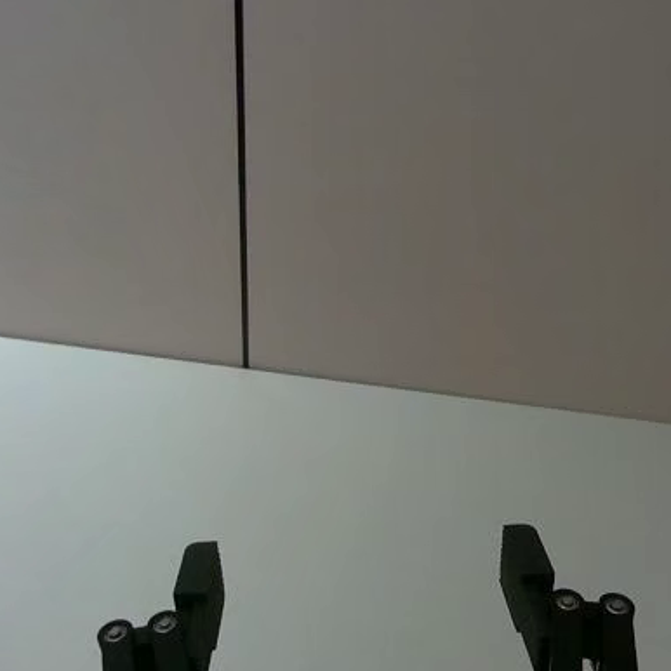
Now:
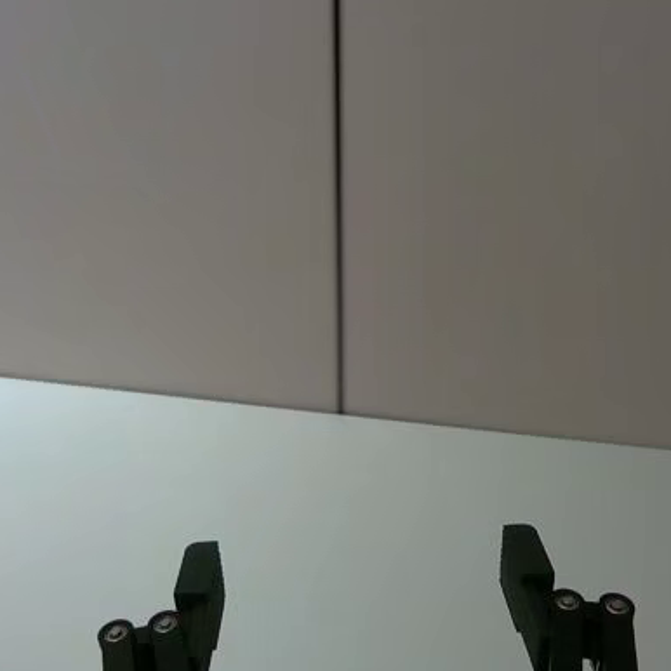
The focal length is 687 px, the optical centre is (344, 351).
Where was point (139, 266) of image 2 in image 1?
[37, 208]
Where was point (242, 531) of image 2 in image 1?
[138, 479]
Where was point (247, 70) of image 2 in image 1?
[146, 1]
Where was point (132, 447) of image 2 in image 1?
[29, 397]
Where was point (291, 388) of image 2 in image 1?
[196, 341]
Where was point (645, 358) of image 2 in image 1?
[541, 316]
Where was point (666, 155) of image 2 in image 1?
[558, 111]
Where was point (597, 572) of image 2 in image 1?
[487, 520]
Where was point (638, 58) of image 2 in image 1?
[532, 10]
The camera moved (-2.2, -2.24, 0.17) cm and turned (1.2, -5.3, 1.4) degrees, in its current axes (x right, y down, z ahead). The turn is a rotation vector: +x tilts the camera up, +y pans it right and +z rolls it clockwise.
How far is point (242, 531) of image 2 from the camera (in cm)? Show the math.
In image 1: (138, 479)
Lens distortion: small
Without the rotation = (138, 479) rotated by (-1.2, 5.3, -1.4) degrees = (208, 495)
Disparity in y = 495 - 531 = -36 px
Pixels from centre = 495 - 351 = 144 px
Depth = (focal length · move down - pixels from centre · move ahead) / disparity = (687 · (-2.24) - 144 · 0.17) / (-36) = (-1538.88 - 24.48) / (-36) = -1563.36 / (-36) = 43.4 cm
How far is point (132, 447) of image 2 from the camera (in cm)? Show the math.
In image 1: (29, 397)
Lens distortion: small
Without the rotation = (29, 397) rotated by (-1.2, 5.3, -1.4) degrees = (104, 416)
Disparity in y = 416 - 447 = -31 px
Pixels from centre = 416 - 351 = 65 px
Depth = (focal length · move down - pixels from centre · move ahead) / disparity = (687 · (-2.24) - 65 · 0.17) / (-31) = (-1538.88 - 11.05) / (-31) = -1549.93 / (-31) = 50.0 cm
